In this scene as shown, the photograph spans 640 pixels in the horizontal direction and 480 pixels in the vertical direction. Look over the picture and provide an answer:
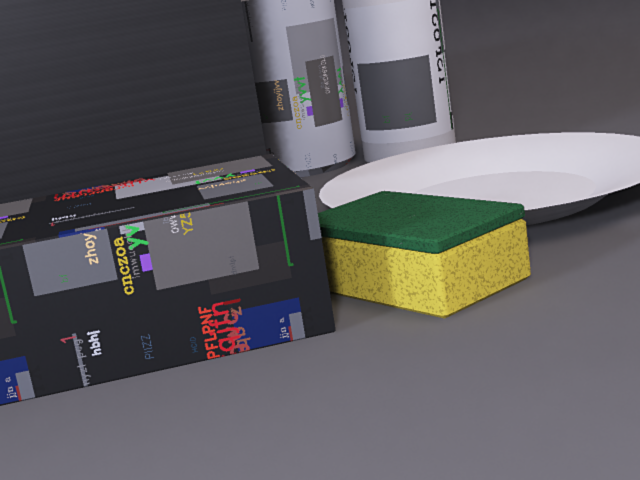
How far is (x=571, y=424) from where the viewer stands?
0.963ft

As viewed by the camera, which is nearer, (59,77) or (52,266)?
(52,266)

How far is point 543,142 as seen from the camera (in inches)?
24.69

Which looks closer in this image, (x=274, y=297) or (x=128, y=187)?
(x=274, y=297)

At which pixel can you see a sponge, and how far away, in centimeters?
(424, 250), 38.9 centimeters

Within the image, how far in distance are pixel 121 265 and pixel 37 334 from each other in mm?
41

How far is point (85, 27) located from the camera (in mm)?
515

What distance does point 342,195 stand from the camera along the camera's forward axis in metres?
0.567

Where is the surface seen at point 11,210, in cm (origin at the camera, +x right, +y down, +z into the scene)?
(-13.3, -1.3, 42.8)

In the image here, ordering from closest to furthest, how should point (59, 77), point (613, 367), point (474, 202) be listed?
point (613, 367)
point (474, 202)
point (59, 77)

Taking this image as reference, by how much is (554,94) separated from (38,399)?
2.151 feet

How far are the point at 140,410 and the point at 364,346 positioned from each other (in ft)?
0.287

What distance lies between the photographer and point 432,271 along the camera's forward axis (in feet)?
1.277

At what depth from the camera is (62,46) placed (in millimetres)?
513

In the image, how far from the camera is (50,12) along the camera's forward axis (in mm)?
508

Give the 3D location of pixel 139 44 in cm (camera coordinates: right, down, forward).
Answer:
(-9.6, -10.4, 52.6)

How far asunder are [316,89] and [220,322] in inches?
13.48

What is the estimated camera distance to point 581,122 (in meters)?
0.758
